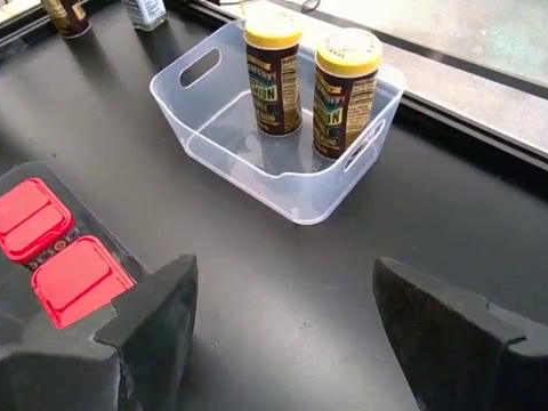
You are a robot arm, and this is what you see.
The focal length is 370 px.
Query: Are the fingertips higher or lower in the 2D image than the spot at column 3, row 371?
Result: higher
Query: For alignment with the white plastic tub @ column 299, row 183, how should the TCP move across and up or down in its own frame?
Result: 1 inch to the right; 1 inch down
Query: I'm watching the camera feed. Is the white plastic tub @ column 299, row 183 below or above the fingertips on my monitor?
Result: above
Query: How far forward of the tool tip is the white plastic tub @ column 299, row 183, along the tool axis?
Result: 6 inches
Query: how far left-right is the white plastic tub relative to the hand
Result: 1 inch to the right
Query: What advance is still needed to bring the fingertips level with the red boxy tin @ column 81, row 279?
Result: 4 inches
